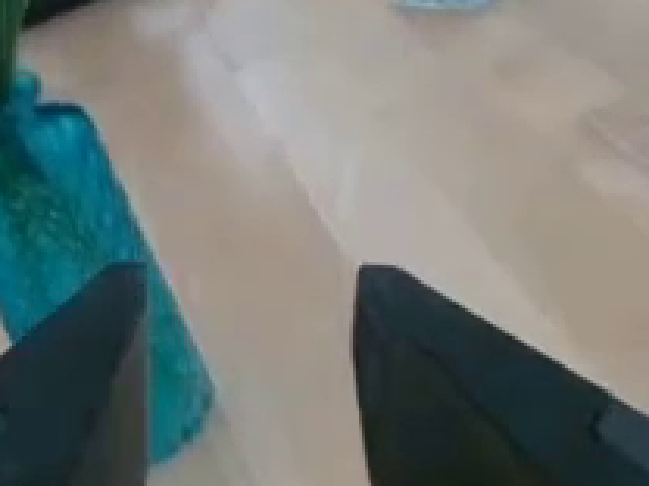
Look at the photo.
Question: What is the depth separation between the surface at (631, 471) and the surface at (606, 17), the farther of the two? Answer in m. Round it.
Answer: 0.42

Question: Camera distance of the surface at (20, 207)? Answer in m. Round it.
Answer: 0.28

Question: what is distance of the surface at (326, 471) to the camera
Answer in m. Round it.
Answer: 0.31

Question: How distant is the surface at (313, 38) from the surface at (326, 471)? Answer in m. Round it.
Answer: 0.30

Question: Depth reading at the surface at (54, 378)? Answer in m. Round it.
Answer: 0.07

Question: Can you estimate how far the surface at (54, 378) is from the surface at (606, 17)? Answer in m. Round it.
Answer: 0.46

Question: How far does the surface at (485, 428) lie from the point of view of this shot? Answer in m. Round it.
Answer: 0.08

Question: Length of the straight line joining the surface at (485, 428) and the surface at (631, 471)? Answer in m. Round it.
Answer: 0.01

